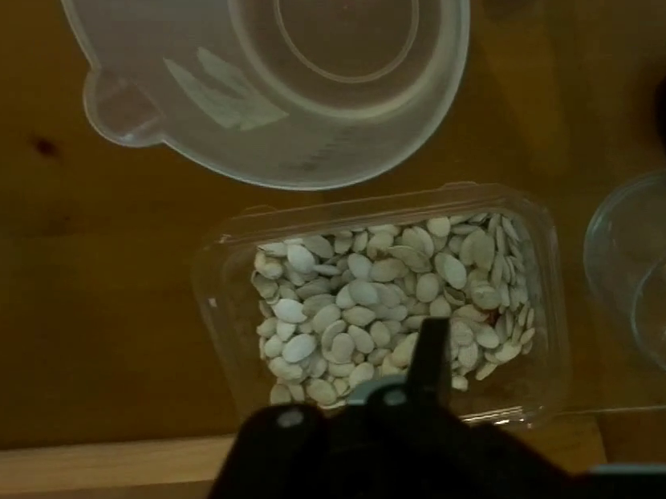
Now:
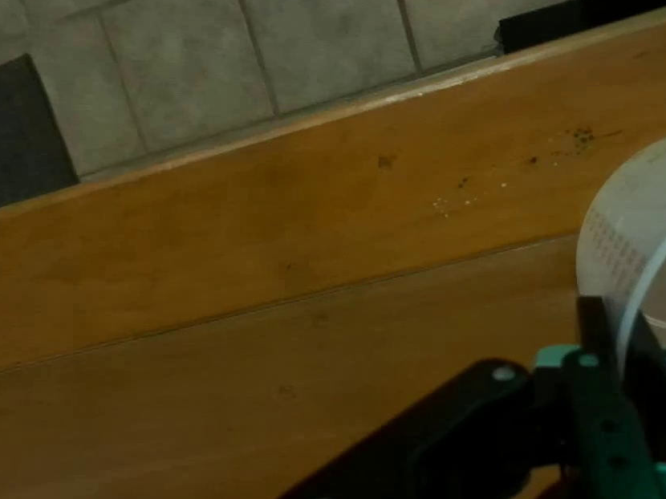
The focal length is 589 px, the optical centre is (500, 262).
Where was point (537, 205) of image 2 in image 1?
out of view
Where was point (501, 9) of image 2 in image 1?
out of view
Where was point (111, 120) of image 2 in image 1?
out of view
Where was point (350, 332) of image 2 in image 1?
out of view
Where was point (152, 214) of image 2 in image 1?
out of view
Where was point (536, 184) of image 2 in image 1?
out of view
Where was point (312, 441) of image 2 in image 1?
out of view
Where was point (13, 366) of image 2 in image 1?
out of view
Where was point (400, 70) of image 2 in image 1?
out of view
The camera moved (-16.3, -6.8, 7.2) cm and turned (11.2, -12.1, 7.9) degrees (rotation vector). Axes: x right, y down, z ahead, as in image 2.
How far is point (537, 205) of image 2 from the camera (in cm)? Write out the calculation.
In image 1: out of view, so can't triangulate
Depth ≈ 27.8 cm
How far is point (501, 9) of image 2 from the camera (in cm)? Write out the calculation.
In image 1: out of view, so can't triangulate
Depth ≈ 106.9 cm
